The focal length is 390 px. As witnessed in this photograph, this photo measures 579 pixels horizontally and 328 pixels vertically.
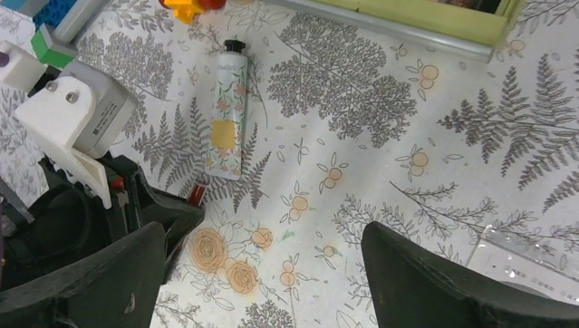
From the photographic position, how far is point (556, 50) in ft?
0.81

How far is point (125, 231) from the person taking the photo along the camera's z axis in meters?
0.23

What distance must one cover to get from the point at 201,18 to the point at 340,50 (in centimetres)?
14.2

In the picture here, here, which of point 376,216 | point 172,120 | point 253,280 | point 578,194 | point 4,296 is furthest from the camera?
point 172,120

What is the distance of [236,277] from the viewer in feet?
1.08

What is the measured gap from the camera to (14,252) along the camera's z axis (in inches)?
7.84

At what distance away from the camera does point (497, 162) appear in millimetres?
255

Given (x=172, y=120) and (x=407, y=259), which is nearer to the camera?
(x=407, y=259)

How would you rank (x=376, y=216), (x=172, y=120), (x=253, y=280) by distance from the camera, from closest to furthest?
(x=376, y=216)
(x=253, y=280)
(x=172, y=120)

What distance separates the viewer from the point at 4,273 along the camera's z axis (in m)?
0.19

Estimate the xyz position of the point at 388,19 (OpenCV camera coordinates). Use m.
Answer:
(0.054, -0.080, 0.225)

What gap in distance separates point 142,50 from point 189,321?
269mm

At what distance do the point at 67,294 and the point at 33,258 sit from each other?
0.16 metres

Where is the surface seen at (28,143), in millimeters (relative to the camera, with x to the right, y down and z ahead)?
(-325, -26, 466)

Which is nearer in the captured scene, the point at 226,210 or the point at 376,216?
the point at 376,216

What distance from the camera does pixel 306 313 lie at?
0.30 m

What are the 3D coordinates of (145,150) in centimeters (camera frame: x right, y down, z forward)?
(-14.4, -1.3, 38.3)

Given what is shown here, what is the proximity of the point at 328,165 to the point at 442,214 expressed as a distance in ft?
0.29

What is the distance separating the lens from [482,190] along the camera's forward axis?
0.26m

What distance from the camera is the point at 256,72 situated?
1.099ft

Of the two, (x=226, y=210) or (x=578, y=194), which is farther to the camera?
(x=226, y=210)

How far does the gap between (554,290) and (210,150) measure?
0.26m

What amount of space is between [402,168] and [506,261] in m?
0.09
